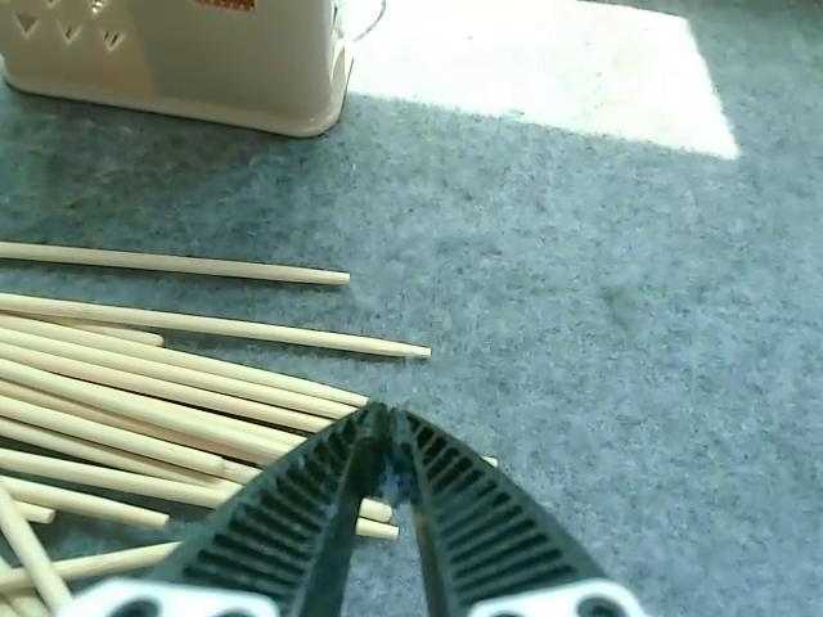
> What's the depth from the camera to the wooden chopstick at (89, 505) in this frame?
17.2 centimetres
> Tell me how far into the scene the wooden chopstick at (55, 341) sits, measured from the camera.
19.3 centimetres
